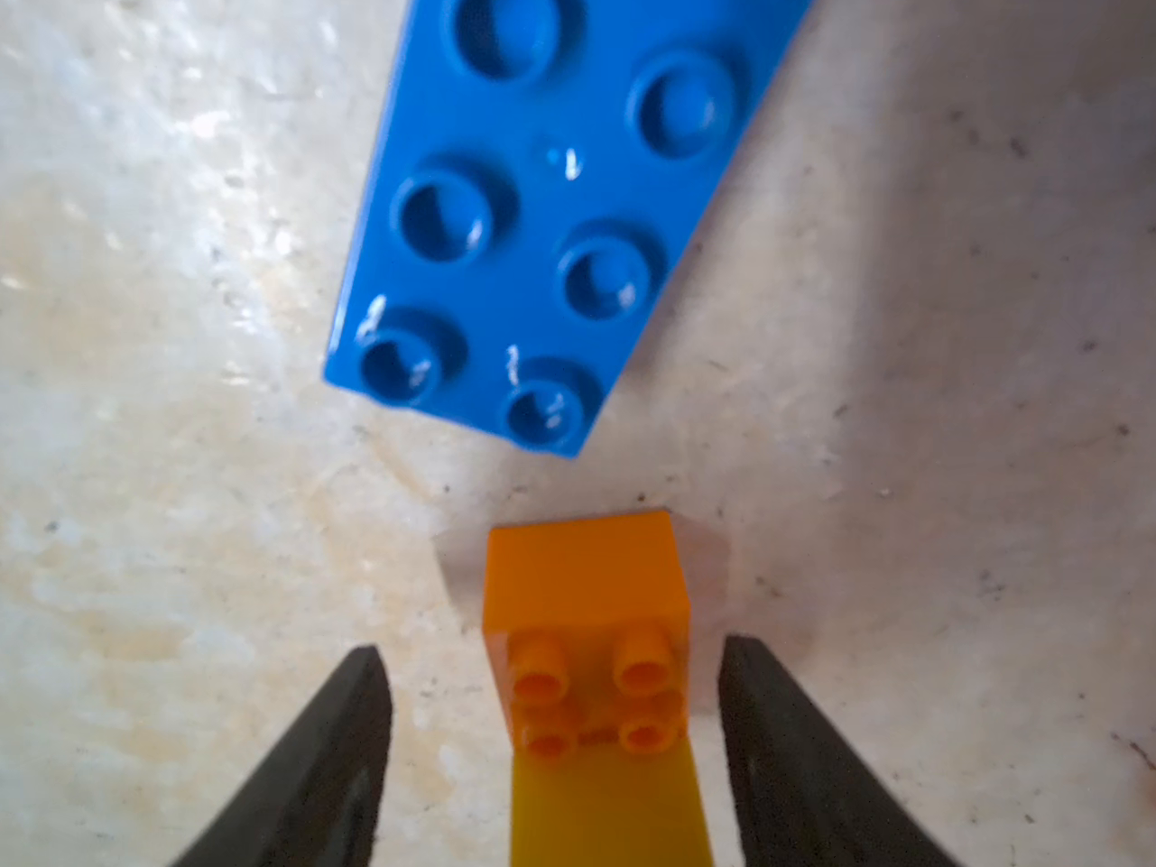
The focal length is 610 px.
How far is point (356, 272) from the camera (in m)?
0.063
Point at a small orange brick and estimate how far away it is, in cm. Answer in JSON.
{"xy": [584, 604], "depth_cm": 9.3}
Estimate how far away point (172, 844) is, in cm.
16.4
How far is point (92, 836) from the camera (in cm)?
16.1
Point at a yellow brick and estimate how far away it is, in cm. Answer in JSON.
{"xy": [613, 820], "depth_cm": 9.5}
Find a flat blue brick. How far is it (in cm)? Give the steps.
Position in the image: (578, 126)
Endpoints: (402, 35), (739, 143)
Apparent size = sqrt((739 - 402)**2 + (143 - 35)**2) = 354 px
Physical size ~ 3.2 cm
Depth = focal length * physical size / apparent size = 610 * 3.2 / 354 = 5.5 cm
